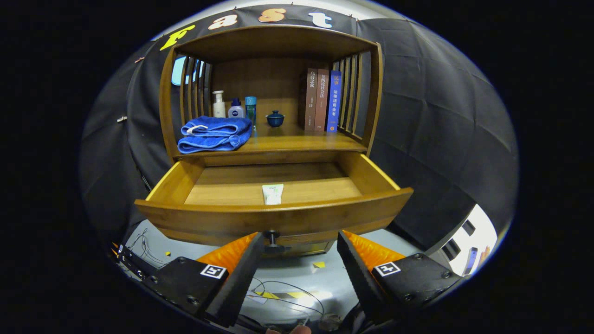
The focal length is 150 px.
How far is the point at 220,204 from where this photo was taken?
32.8 centimetres

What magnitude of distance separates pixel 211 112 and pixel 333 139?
19.85 inches

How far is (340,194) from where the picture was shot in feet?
1.26

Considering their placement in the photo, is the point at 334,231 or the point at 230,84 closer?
the point at 334,231

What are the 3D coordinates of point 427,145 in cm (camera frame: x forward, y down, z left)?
(58.5, -16.7, -67.4)

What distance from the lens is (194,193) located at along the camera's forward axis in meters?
0.34

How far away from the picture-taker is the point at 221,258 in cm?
8.5

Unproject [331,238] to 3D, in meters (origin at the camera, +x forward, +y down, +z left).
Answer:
(0.236, 0.128, -0.053)

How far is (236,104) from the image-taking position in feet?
1.53

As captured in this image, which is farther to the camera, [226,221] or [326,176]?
[326,176]

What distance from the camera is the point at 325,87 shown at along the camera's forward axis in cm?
42.9

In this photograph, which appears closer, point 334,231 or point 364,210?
point 364,210

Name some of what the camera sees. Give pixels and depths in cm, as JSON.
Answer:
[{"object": "pulled-out wooden drawer", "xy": [274, 218], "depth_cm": 17.5}, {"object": "small dark round knob", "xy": [272, 237], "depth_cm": 18.6}, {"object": "little dark blue lidded cup", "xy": [275, 118], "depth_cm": 51.4}, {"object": "folded blue towel", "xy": [214, 133], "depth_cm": 31.6}, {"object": "wooden cabinet", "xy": [271, 93], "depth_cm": 55.2}, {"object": "small white flat tube", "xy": [273, 193], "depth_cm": 36.3}]

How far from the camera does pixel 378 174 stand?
0.31 m

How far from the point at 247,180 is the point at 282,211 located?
0.28 meters

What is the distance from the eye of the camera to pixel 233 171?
0.45m

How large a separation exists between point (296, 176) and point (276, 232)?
0.27m

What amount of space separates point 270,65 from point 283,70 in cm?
6.4
